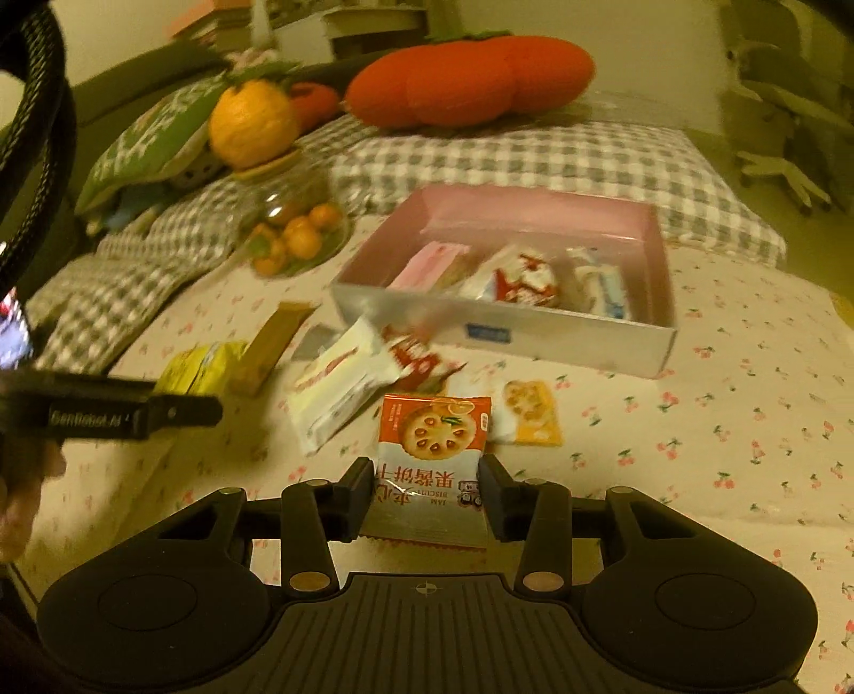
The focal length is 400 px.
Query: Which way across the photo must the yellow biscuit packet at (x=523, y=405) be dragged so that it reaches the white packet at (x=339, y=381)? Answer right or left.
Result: Left
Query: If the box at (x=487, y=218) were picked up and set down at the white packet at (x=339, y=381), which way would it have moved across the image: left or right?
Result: Left
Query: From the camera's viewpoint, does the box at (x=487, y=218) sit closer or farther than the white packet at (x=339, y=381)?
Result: Farther
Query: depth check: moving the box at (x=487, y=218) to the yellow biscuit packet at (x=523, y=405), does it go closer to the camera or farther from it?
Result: Closer
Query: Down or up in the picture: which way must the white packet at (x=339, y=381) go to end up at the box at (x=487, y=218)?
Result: Up
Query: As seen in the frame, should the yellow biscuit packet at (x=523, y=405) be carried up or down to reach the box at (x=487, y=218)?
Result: Up
